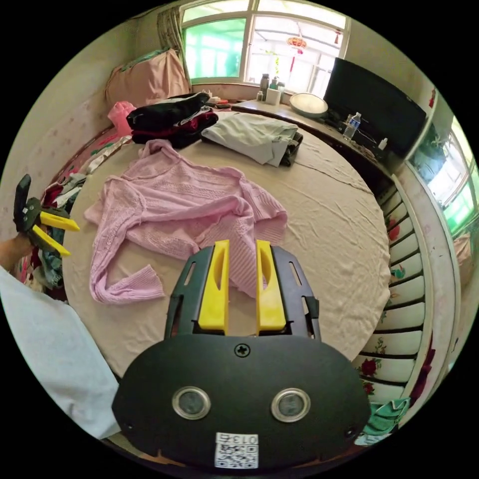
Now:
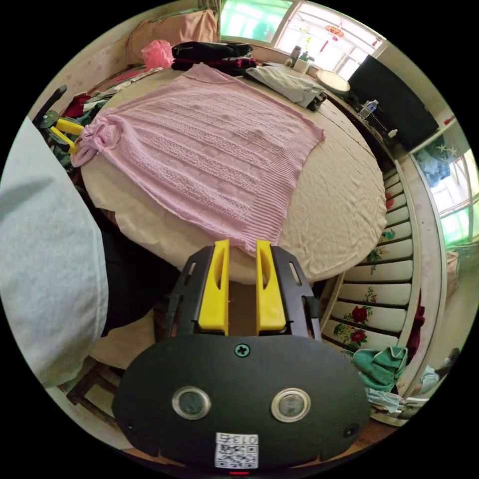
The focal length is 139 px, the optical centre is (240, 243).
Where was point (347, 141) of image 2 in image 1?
[335, 196]
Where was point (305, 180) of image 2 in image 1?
hidden
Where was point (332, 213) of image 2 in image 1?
hidden
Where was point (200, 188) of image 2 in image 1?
hidden
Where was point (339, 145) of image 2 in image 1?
[324, 213]
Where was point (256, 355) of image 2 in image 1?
on the gripper
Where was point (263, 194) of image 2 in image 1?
hidden
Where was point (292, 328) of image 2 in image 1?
on the gripper
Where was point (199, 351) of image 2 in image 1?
on the gripper
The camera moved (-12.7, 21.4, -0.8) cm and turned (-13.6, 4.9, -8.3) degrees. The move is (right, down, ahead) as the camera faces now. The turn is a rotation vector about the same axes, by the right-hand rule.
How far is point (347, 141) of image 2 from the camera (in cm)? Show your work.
In image 1: (335, 196)
Lens distortion: too large to triangulate
Depth ≈ 38.0 cm
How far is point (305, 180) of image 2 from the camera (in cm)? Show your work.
In image 1: hidden, so can't triangulate
Depth ≈ 26.1 cm
